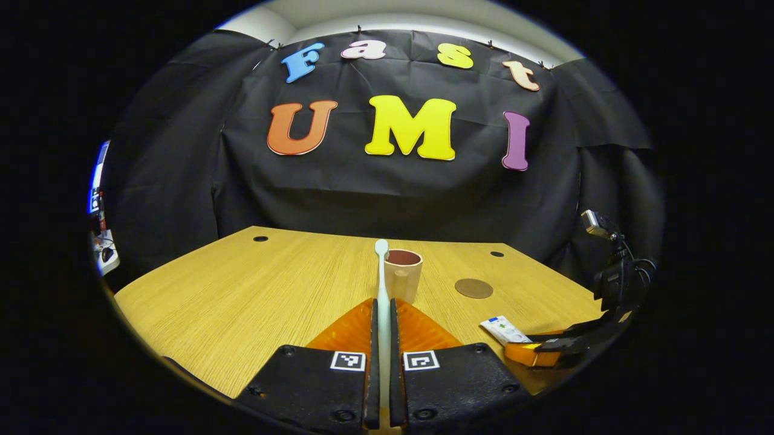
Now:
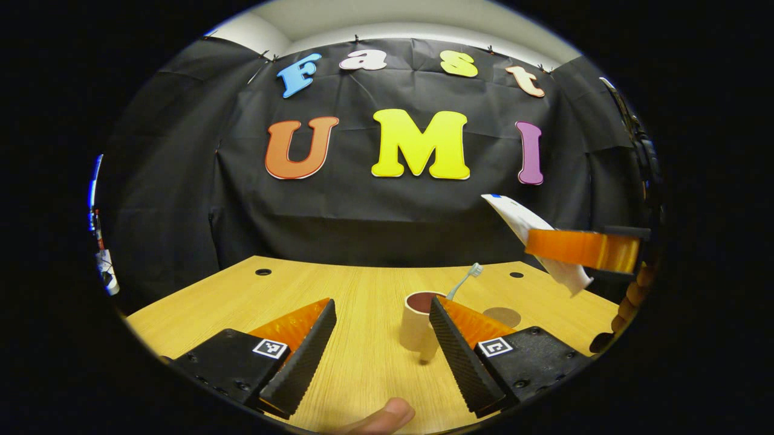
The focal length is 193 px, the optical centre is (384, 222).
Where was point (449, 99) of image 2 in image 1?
[442, 88]
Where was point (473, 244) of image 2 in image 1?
[456, 219]
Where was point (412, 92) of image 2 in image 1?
[406, 81]
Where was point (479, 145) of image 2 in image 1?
[467, 131]
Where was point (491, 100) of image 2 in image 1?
[483, 91]
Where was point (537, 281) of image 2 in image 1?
[516, 261]
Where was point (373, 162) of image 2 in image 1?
[367, 141]
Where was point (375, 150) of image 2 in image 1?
[369, 131]
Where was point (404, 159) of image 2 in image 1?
[395, 140]
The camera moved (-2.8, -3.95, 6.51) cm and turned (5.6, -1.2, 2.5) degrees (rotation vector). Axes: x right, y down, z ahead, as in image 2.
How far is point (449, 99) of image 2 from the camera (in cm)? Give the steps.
Match in image 1: (442, 88)
Lens distortion: too large to triangulate
Depth ≈ 61.0 cm
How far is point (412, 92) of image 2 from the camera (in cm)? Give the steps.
Match in image 1: (406, 81)
Lens distortion: too large to triangulate
Depth ≈ 60.9 cm
